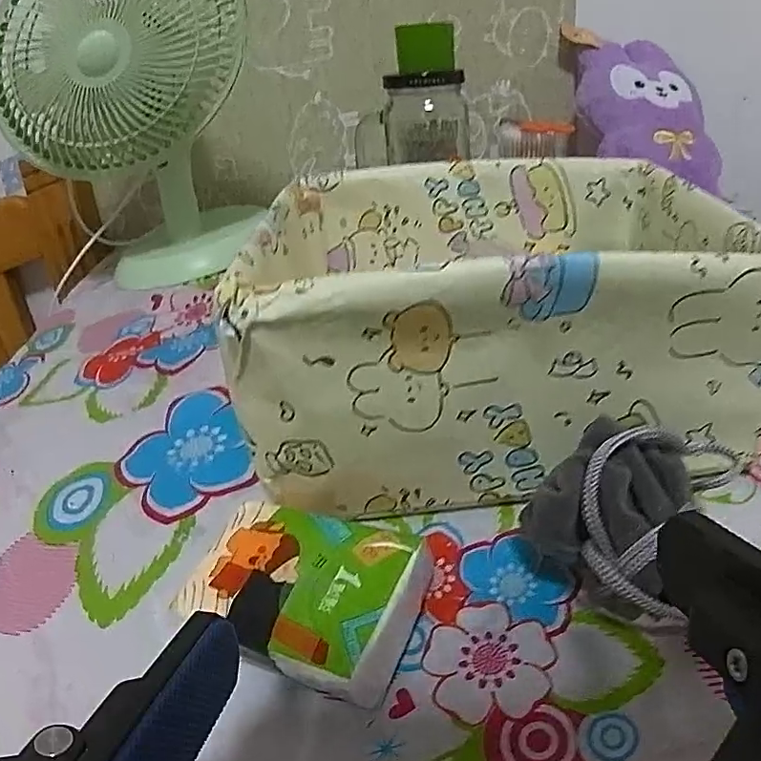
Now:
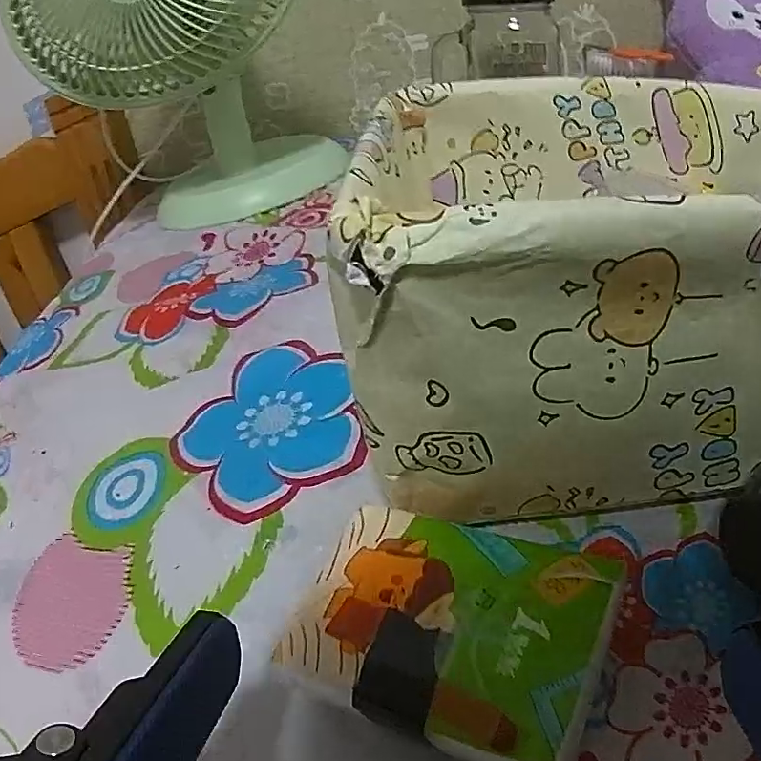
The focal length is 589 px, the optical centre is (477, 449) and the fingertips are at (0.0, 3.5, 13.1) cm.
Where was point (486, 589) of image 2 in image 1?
[321, 553]
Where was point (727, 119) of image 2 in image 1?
[579, 188]
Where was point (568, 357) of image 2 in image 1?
[376, 383]
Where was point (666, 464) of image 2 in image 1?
[476, 469]
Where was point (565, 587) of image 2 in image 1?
[377, 553]
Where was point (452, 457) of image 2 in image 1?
[304, 462]
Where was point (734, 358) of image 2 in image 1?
[514, 381]
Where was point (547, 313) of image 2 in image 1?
[356, 352]
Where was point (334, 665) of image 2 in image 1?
[212, 605]
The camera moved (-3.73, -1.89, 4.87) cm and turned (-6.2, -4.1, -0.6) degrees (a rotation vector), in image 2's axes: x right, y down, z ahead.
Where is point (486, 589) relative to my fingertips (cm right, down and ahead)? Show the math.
In image 1: (321, 553)
Lens distortion: small
Corrected for the turn = (321, 553) rotated by (6.2, 4.1, 0.6) degrees = (366, 486)
Shift in x = 366 − 486 = -120 px
Pixels from centre = 366 − 477 = -111 px
Depth = (focal length × move right − pixels from centre × move ahead) / shift = (589 × (-3.73) − (-111) × 4.87) / (-120) = (-2196.97 − (-540.57)) / (-120) = -1656.4 / (-120) = 13.8 cm
Right of the camera = (x − centre x) × depth / focal length = (486 − 477) × 13.8 / 589 = 0.2 cm
Down from the camera = (y − centre y) × depth / focal length = (589 − 449) × 13.8 / 589 = 3.3 cm
From the fingertips = (right, down, depth) − fingertips = (0.2, 3.3, 13.8) − (0.0, 3.5, 13.1) = (0.2, -0.2, 0.7) cm
Would closing now pinch that exact spot? maybe
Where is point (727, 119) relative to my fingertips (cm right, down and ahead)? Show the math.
In image 1: (579, 188)
Lens distortion: too large to triangulate
Depth by eye ≈ 21.7 cm
Right of the camera ≈ 11.2 cm
Down from the camera ≈ -14.8 cm
From the fingertips = (right, down, depth) − fingertips = (11.2, -14.8, 21.7) − (0.0, 3.5, 13.1) = (11.2, -18.3, 8.6) cm
Would closing now pinch that exact spot? no
